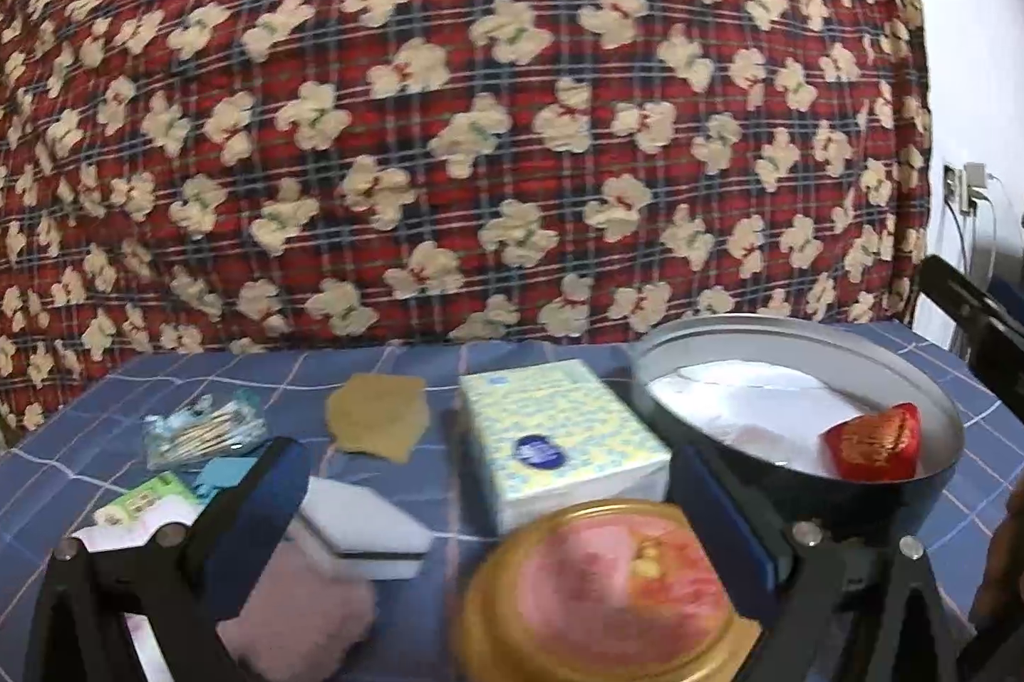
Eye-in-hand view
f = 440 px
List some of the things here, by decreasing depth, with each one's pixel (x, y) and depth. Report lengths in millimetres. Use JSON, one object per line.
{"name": "brown cloth piece", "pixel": [383, 416], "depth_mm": 278}
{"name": "clear plastic bag", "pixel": [201, 431], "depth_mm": 250}
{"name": "patterned tissue box", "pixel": [545, 439], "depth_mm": 220}

